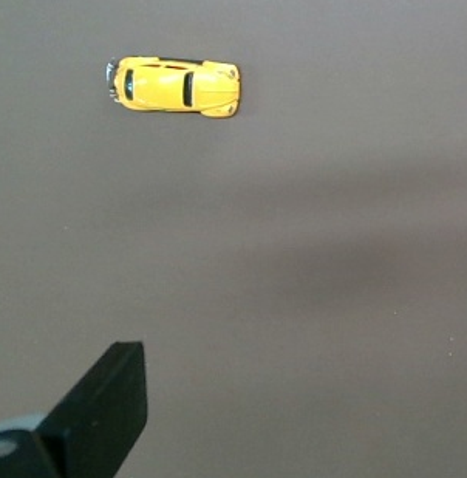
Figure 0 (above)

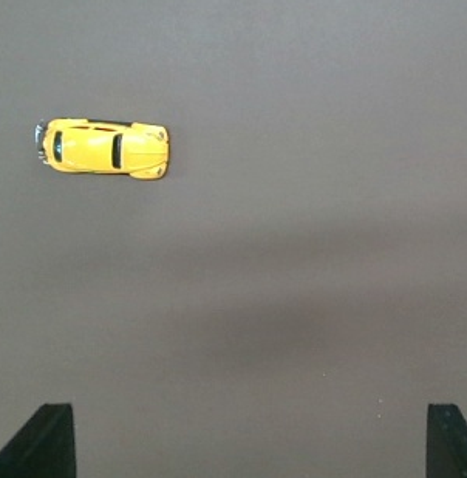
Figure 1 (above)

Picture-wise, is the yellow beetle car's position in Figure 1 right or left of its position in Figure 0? left
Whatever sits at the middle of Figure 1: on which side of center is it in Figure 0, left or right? right
